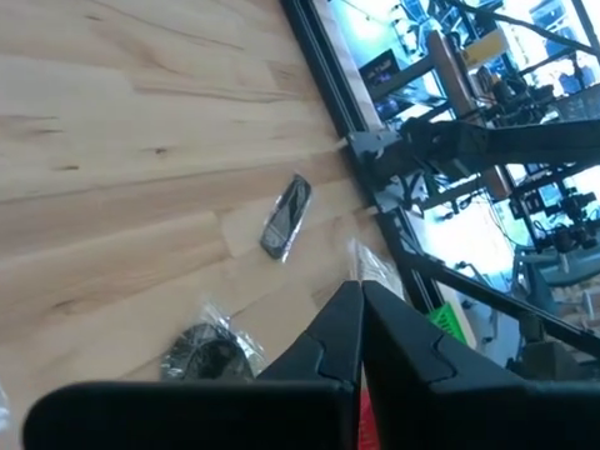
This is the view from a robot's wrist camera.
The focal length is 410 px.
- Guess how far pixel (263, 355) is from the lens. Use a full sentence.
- The z-distance from the camera to pixel (263, 355) is 34.4 centimetres.
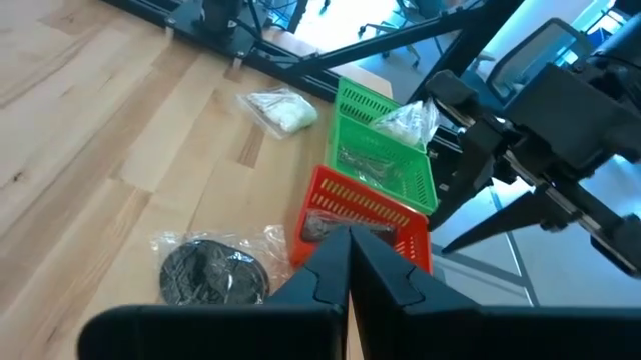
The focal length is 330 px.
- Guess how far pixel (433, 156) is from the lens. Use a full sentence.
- The z-distance from the camera to pixel (433, 156) is 62.6 centimetres.
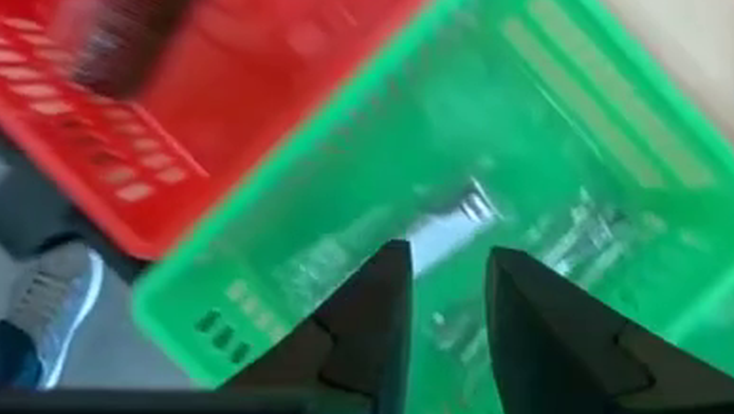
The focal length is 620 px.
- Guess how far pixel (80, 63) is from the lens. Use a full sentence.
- The z-distance from the camera to pixel (80, 63) is 20.9 centimetres.
